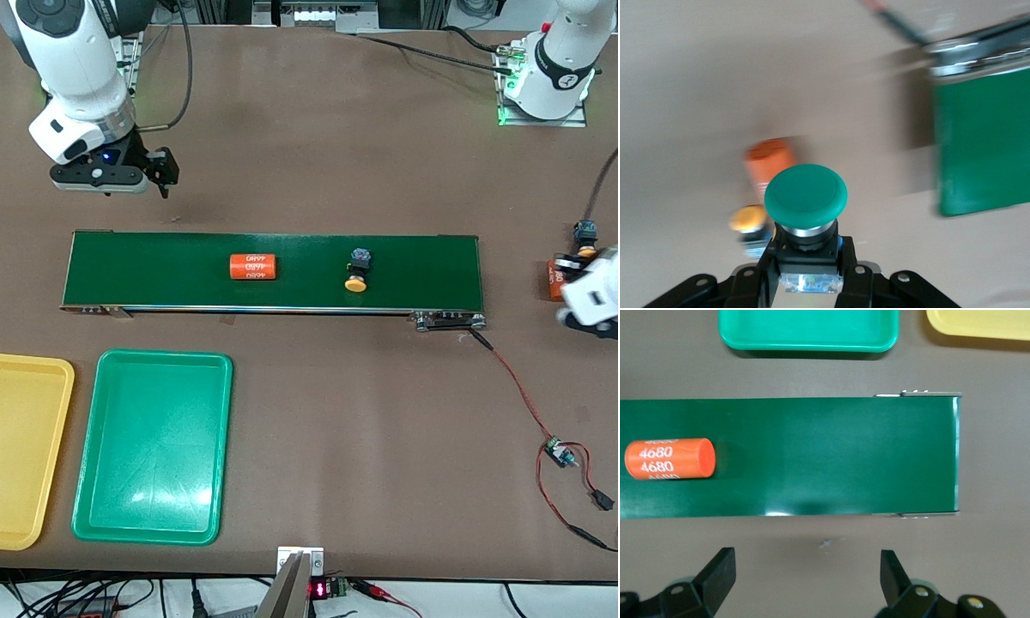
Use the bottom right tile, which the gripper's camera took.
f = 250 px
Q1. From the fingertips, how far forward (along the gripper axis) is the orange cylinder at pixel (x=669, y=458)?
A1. 10.8cm

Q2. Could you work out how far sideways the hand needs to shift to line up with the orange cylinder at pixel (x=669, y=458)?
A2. 15.7cm to the left

